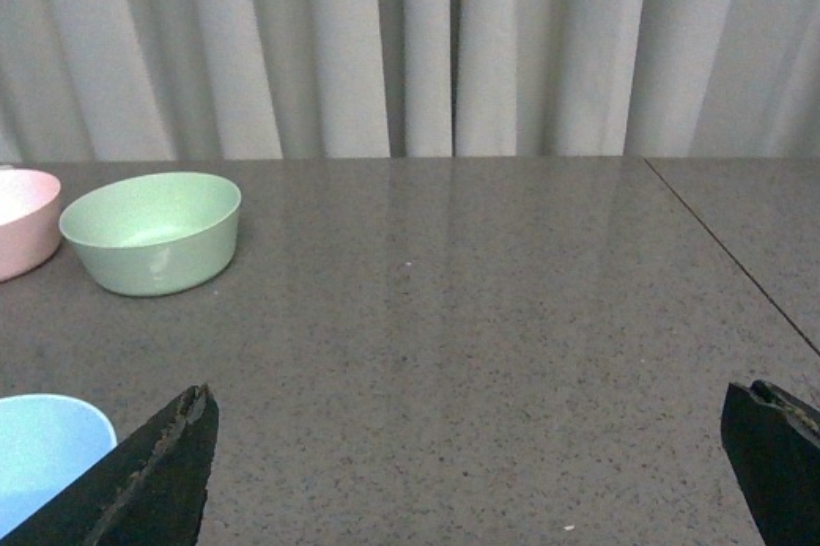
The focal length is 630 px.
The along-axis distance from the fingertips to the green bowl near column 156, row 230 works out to 36 centimetres.
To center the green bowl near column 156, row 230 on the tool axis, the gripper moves 20 centimetres to the left and 16 centimetres down.
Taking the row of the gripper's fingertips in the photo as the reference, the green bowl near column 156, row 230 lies above it.
